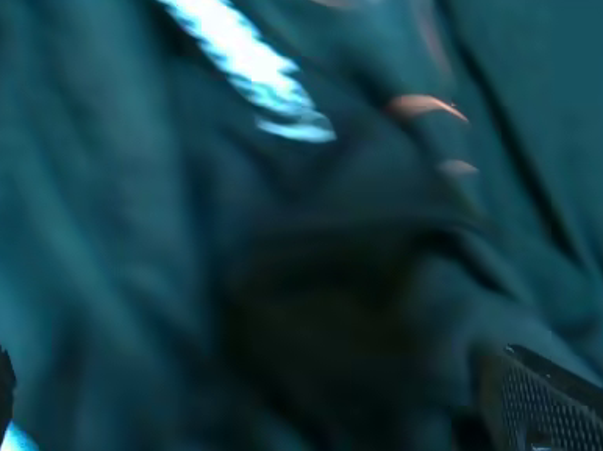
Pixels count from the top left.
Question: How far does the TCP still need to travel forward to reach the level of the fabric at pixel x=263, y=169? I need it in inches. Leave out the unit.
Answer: 2.7

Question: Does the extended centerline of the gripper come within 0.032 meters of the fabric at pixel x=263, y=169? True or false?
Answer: true

